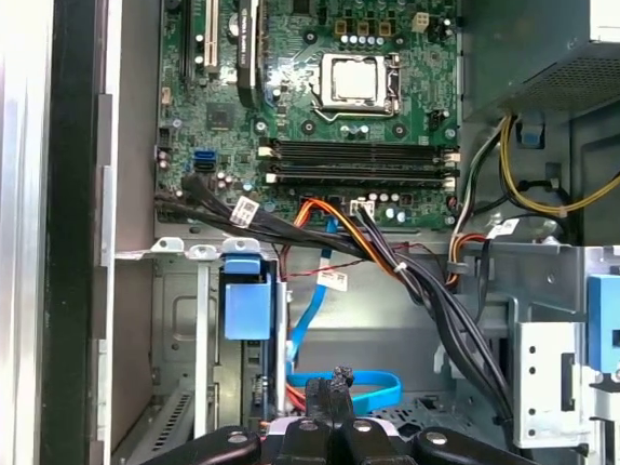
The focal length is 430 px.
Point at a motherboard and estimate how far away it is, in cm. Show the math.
Location: (307, 75)
Endpoints: (160, 97), (456, 97)
Apparent size = 456 - 160 = 296 px
Real size ≈ 24.1 cm
Distance = focal length · real size / apparent size = 430 · 24.1 / 296 = 35.0 cm
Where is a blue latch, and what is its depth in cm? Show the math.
Location: (617, 299)
Endpoints: (617, 276), (617, 368)
Apparent size = 368 - 276 = 92 px
Real size ≈ 4.3 cm
Distance = focal length · real size / apparent size = 430 · 4.3 / 92 = 20.1 cm
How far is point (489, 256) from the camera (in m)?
0.30
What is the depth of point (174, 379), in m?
0.34
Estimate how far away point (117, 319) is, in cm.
25.9
